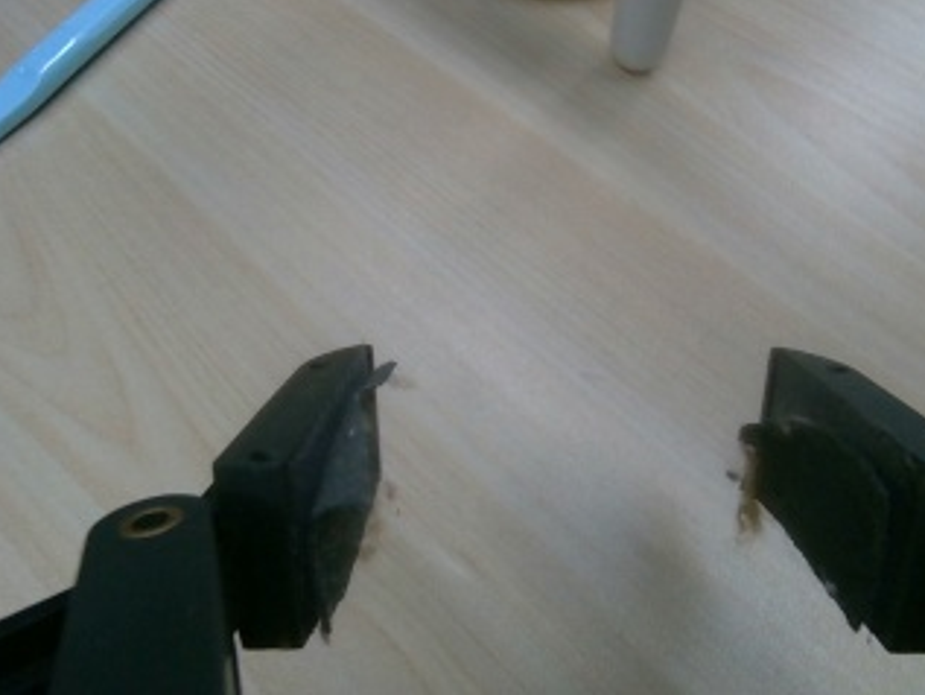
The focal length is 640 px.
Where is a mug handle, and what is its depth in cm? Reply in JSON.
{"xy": [646, 33], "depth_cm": 17.6}
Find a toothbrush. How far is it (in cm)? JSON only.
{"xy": [24, 80], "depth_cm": 18.1}
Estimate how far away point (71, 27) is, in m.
0.189
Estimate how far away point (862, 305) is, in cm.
15.5
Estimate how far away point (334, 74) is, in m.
0.188
